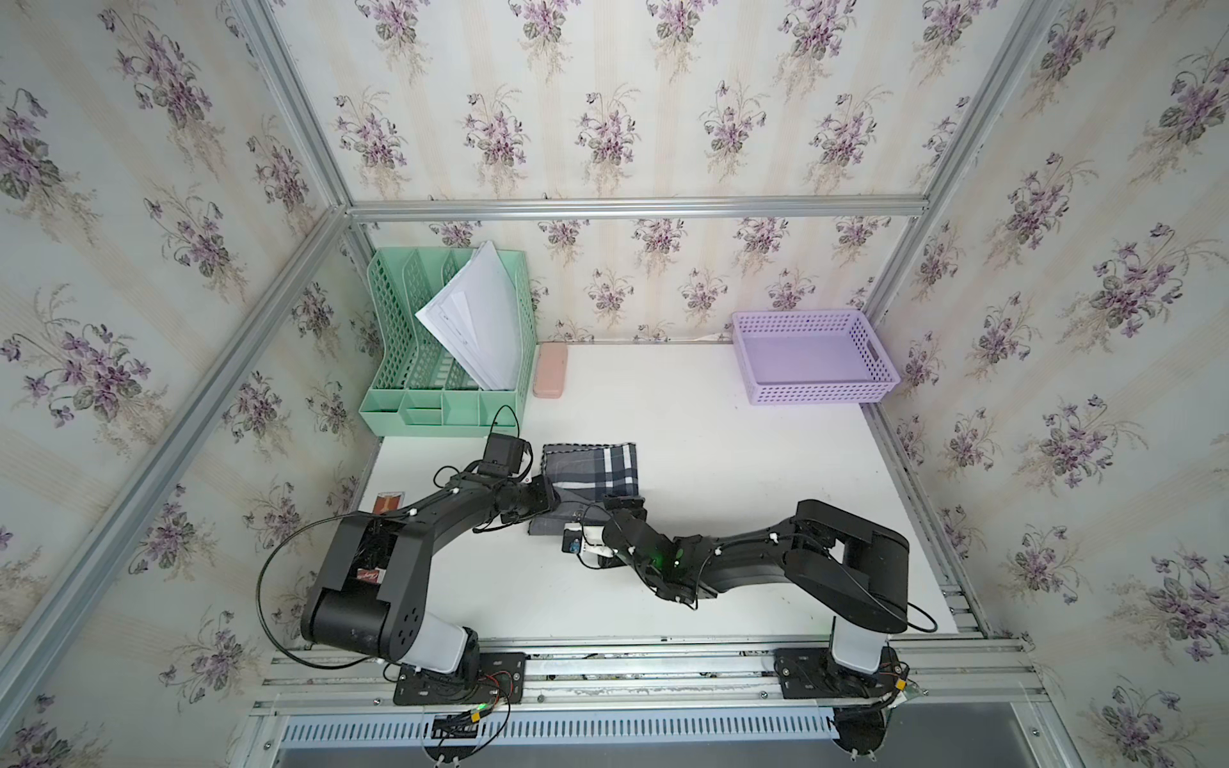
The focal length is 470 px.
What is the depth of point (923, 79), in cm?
82.1
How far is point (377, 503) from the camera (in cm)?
92.8
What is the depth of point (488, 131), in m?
0.874
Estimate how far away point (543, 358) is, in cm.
117.8
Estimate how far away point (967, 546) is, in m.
0.907
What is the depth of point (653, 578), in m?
0.668
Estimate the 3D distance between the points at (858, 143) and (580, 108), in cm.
53.5
